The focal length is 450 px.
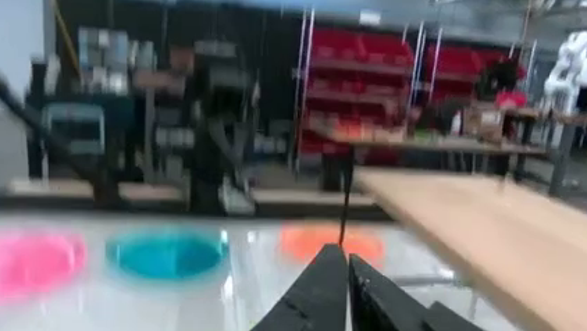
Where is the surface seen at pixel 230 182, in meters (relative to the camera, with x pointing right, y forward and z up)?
(-0.109, 0.776, -0.030)

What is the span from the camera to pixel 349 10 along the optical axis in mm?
4742

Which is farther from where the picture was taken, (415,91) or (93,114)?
(415,91)

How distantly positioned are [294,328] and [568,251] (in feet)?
1.016

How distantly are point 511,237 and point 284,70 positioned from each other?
4.500 m

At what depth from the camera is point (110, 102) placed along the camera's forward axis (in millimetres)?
2546

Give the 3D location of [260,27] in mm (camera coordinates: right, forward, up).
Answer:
(-337, 4666, 1416)

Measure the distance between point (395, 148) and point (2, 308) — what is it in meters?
2.848

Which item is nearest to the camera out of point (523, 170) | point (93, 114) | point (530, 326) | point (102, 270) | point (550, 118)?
point (530, 326)

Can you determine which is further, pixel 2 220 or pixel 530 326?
pixel 2 220

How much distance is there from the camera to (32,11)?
4590 millimetres

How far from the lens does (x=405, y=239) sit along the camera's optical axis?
73.5 centimetres

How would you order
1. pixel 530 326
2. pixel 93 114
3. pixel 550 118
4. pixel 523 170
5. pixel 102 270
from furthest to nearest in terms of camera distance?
pixel 523 170 → pixel 550 118 → pixel 93 114 → pixel 102 270 → pixel 530 326

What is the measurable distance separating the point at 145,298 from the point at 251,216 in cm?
29.7

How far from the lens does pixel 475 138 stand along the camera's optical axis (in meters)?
3.536

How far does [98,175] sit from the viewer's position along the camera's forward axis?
2.299 feet

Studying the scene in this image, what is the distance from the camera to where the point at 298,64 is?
4.682 meters

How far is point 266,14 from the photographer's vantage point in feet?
15.317

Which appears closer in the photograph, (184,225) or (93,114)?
(184,225)

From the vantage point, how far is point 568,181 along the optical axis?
3537mm

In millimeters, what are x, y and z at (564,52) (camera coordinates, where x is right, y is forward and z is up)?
(1930, 3212, 808)

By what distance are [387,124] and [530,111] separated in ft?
3.600

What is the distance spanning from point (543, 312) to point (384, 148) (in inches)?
114.06
